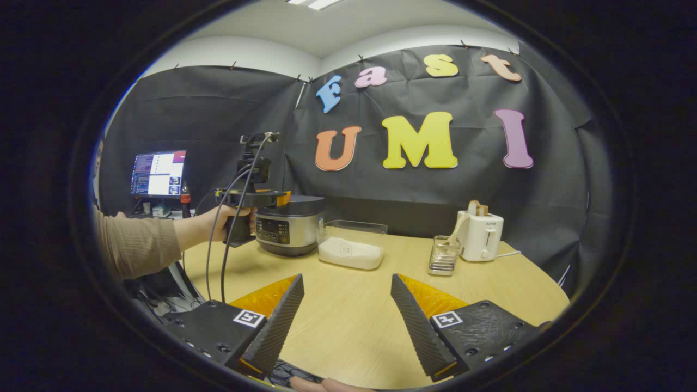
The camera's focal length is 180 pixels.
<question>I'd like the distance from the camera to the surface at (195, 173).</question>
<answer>Roughly 98.6 cm</answer>
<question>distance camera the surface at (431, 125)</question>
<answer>Roughly 67.4 cm</answer>
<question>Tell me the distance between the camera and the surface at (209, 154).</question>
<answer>Roughly 103.6 cm</answer>
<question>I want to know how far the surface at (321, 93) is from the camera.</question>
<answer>Roughly 104.2 cm</answer>
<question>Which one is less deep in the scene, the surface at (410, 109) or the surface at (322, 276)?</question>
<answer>The surface at (322, 276)</answer>
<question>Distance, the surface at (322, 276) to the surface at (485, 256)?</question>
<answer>Roughly 48.9 cm</answer>
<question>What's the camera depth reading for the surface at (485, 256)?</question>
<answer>Roughly 41.2 cm</answer>
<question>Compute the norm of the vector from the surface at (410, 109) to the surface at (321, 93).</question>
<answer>Roughly 72.6 cm</answer>
